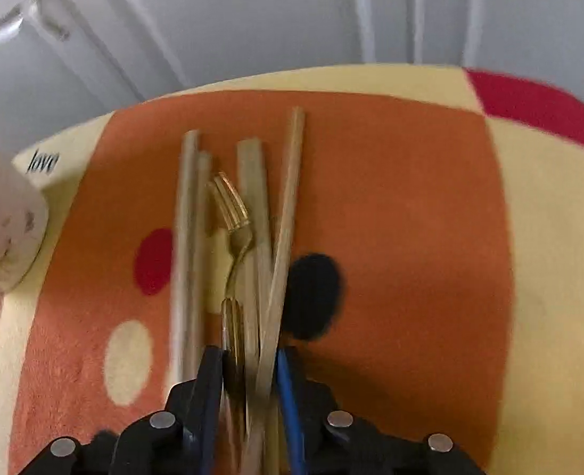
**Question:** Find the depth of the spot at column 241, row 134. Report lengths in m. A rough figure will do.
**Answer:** 0.18m

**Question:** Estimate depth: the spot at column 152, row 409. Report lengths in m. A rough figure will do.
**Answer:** 0.12m

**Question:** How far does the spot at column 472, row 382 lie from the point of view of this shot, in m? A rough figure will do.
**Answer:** 0.10m

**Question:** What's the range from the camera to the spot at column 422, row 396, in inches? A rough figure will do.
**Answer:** 4in

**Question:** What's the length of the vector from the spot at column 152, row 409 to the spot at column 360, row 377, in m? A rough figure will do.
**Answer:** 0.09m

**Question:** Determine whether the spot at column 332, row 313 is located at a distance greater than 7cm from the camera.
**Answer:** yes

